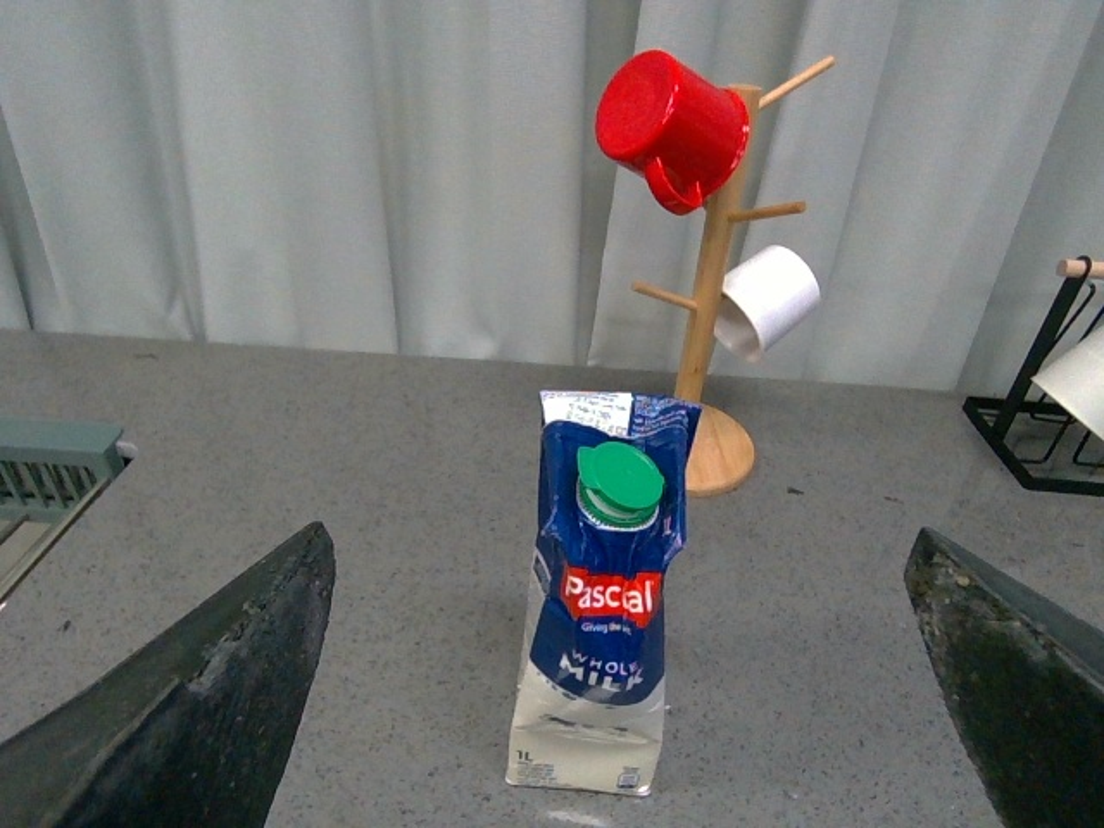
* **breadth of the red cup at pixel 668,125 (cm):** 9
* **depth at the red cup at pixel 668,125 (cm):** 39
